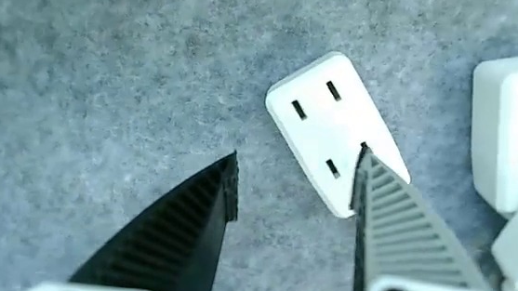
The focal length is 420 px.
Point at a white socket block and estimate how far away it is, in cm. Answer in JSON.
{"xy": [513, 118], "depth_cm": 12.9}
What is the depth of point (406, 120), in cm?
15.0
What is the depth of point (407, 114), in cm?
14.9
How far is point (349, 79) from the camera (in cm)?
13.5
